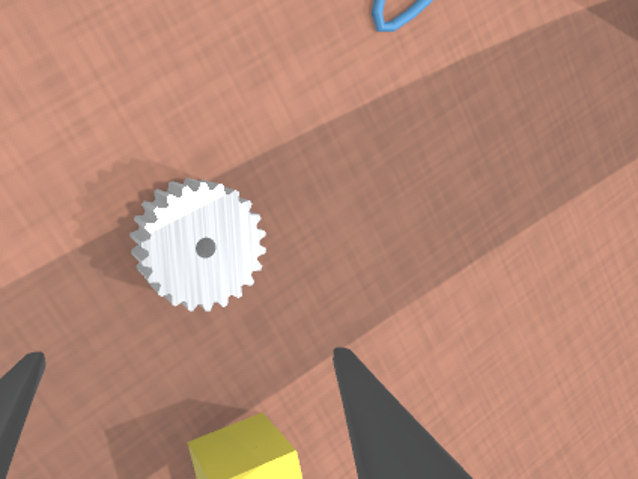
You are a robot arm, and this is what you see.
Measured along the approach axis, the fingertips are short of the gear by 5 cm.
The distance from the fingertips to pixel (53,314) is 7 cm.
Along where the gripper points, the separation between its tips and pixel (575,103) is 13 cm.
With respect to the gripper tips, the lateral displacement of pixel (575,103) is 15 cm to the right.
